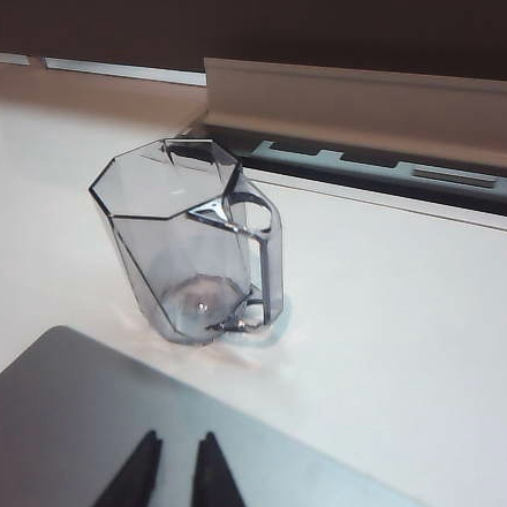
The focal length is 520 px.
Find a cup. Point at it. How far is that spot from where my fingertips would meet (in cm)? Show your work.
Where the fingertips would meet: at (182, 452), depth ≈ 9.6 cm
Cup: at (190, 243), depth ≈ 25.8 cm
Ahead = object depth - fingertip depth = 25.8 - 9.6 = 16.2 cm
Right of the fingertips ≈ -1.1 cm
Down from the fingertips ≈ -3.9 cm
Distance = √(ahead² + right² + down²) = √(16.2² + (-1.1)² + (-3.9)²) = 16.7 cm
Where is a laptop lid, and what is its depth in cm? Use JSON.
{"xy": [88, 433], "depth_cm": 25.6}
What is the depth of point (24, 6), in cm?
67.2
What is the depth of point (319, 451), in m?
0.255
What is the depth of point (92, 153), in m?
0.527
